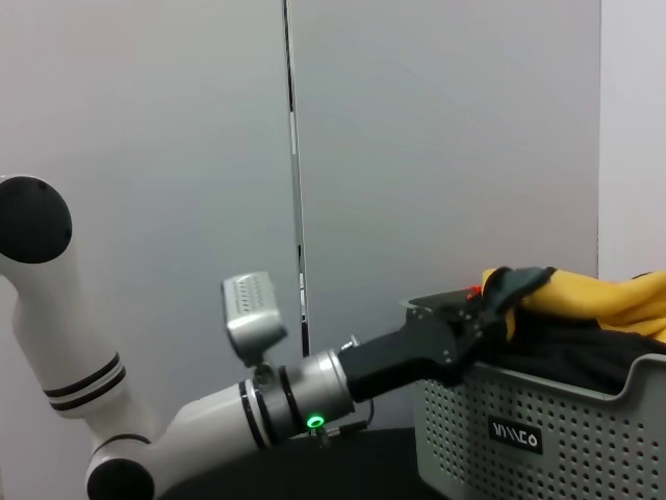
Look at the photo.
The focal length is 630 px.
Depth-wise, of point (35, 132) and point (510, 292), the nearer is point (510, 292).
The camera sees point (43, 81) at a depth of 26.0in.
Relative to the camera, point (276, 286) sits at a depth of 29.1in.
